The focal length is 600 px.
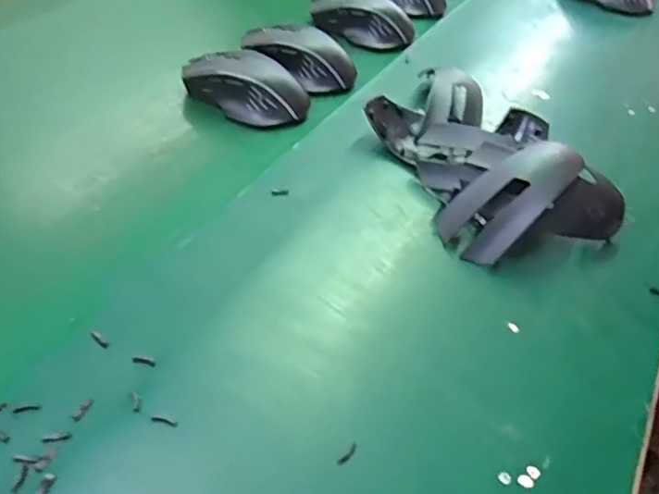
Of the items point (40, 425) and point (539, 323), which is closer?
point (40, 425)

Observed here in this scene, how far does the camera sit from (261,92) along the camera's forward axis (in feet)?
1.66

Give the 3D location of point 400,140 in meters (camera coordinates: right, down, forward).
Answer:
(0.059, -0.089, 0.500)

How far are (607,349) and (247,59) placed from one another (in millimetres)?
360

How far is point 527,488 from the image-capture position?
1.010ft

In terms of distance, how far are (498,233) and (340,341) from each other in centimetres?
14.9

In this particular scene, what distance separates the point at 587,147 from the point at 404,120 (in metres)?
0.17

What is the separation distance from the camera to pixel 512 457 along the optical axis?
31.8 centimetres

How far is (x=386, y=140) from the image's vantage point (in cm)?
49.3

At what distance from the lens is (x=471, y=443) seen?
1.044 feet

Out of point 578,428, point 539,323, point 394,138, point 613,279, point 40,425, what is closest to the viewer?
point 40,425

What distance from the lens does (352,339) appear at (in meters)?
0.36

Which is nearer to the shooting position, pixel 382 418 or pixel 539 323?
pixel 382 418

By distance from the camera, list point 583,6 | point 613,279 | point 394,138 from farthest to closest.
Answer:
1. point 583,6
2. point 394,138
3. point 613,279

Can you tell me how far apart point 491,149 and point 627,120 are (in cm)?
22.5

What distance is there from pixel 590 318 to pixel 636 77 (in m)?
0.38

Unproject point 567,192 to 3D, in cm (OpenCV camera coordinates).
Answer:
(16.8, -3.8, 43.0)

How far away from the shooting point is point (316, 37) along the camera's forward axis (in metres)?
0.56

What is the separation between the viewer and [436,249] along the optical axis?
425 millimetres

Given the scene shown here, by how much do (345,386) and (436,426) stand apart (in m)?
0.05

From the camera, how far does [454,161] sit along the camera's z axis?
0.46 meters

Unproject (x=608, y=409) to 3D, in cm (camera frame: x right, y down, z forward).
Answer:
(15.7, 9.2, 34.4)

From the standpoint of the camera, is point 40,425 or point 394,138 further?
point 394,138
